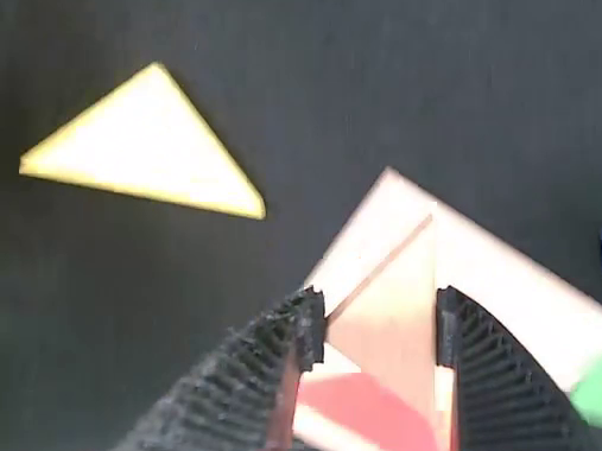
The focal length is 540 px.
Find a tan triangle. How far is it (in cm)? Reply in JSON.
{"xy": [384, 325], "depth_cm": 12.9}
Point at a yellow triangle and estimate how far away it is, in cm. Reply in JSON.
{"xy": [144, 144], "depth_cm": 21.8}
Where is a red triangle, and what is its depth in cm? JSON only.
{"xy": [354, 400], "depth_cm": 24.4}
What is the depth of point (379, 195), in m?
0.222
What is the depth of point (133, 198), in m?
0.228
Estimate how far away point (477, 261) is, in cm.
22.9
